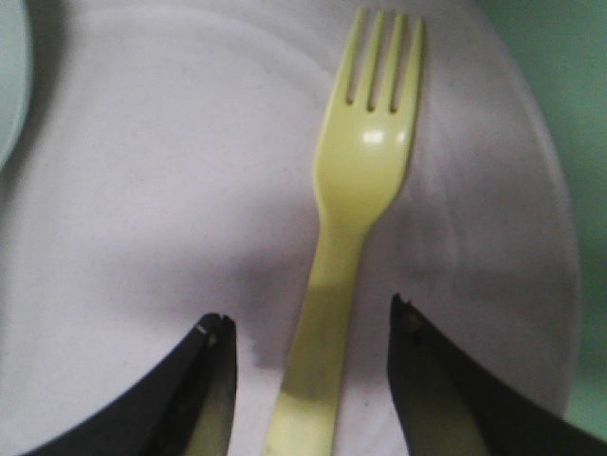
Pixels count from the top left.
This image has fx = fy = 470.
- What distance is the spot at pixel 255,402 from the camera at? Report lengths in centimetres. A rough figure will do.
= 15
- Along the viewing direction, how far away is the spot at pixel 245,22? Report lengths in centimetres. A rough figure will do.
= 14
- Report the depth value at the spot at pixel 131,351. Report lengths in centimetres. A rough figure will do.
= 15
